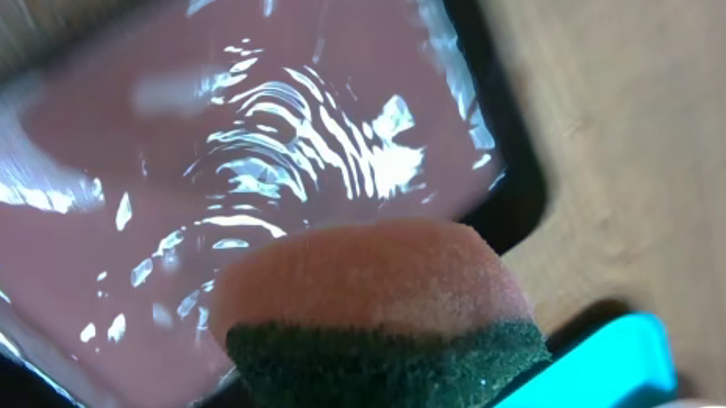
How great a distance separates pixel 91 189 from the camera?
0.219m

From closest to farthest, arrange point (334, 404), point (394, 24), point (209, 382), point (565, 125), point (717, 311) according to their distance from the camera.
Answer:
point (334, 404) < point (394, 24) < point (209, 382) < point (565, 125) < point (717, 311)

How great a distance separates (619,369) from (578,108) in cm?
22.7

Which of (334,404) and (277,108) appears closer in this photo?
(334,404)

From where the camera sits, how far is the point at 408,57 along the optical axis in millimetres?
244

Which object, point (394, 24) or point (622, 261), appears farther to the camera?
point (622, 261)

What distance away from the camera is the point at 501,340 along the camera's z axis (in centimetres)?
7.5

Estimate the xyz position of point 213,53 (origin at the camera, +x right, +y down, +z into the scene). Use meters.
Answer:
(-0.063, -0.063, 0.216)

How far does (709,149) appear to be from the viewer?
34.5 centimetres

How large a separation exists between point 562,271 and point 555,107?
0.115 metres

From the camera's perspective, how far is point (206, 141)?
0.748 ft

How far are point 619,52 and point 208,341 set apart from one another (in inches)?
10.99

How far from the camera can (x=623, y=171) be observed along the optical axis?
32.4 centimetres

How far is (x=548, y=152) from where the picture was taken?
0.298m

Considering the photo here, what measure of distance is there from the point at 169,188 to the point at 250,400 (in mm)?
117

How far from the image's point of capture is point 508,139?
27.0 cm

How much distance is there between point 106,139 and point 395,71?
0.131 m

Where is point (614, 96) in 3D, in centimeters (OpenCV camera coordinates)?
(15.0, -6.4, 29.9)

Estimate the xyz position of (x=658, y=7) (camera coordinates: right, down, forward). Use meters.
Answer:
(0.170, -0.113, 0.287)

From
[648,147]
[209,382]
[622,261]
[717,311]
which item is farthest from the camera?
[717,311]

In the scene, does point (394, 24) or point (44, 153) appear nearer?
point (44, 153)

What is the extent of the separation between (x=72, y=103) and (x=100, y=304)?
9.2cm

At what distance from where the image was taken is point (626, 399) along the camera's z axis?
0.413m
